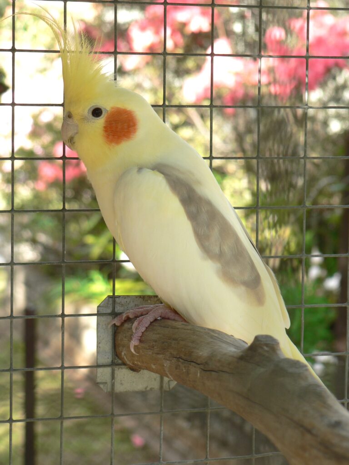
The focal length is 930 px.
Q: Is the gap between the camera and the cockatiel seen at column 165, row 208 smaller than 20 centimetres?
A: no
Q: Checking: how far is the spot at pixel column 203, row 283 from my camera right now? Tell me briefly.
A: Somewhere near 42.4 centimetres.
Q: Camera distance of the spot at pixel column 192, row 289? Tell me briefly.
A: It's 42.4 centimetres away.
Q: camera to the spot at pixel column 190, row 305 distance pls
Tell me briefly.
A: It's about 42.7 centimetres away.
